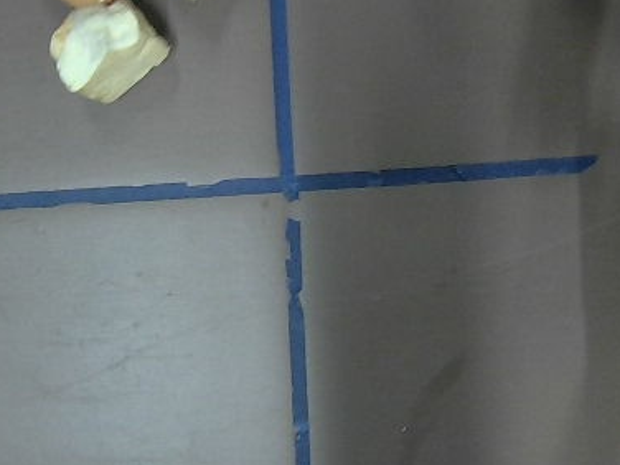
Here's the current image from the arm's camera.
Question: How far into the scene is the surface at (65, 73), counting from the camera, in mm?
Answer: 426mm

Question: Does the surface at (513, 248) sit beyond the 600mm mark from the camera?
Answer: no

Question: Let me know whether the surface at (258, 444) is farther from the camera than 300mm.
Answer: yes

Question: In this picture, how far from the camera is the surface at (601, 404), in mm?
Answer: 494mm

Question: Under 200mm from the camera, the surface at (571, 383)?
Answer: no

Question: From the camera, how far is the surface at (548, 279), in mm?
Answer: 482mm

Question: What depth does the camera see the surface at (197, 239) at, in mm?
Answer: 472mm

